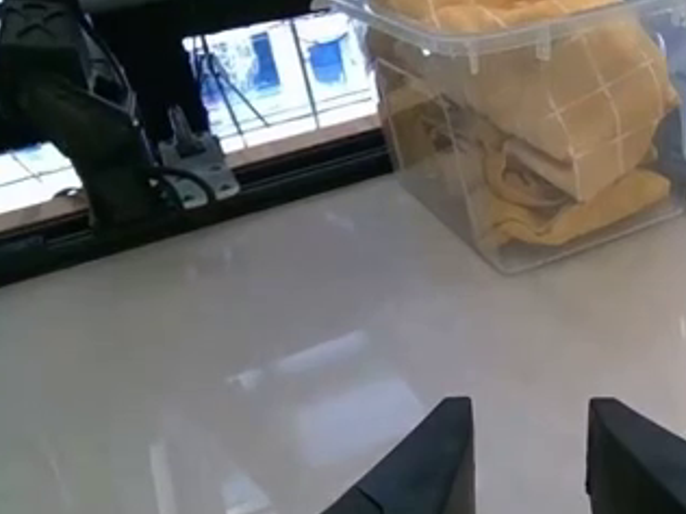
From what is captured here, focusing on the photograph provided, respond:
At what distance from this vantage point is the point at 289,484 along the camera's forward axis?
31.7 cm

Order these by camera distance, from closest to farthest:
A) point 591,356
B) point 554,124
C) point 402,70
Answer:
point 591,356 → point 554,124 → point 402,70

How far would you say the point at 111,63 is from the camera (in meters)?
0.567

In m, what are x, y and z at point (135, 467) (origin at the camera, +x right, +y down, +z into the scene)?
(-0.097, 0.101, 0.354)

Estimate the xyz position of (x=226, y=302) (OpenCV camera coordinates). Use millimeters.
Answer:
(-72, 30, 477)

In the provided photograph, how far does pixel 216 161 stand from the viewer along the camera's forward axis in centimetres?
66.8

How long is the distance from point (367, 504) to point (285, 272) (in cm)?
43.4

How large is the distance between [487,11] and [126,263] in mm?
320

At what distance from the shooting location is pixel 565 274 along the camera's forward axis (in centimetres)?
42.1

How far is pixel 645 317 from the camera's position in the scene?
0.362 meters

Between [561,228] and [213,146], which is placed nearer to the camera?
[561,228]

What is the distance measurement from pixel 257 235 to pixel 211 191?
65 millimetres

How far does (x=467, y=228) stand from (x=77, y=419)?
0.254 m

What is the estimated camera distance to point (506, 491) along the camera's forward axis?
0.281 metres

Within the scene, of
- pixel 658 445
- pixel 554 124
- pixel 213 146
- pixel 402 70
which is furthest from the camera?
pixel 213 146

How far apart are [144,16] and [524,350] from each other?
666 millimetres

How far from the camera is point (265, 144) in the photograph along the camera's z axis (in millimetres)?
693

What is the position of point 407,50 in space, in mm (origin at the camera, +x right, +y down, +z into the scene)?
(41, -126, 442)

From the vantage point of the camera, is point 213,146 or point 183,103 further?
point 183,103

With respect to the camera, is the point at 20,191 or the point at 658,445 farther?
the point at 20,191

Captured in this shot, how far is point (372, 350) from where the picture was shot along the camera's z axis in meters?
0.396

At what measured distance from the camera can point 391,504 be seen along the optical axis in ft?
0.226

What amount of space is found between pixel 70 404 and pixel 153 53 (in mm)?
565
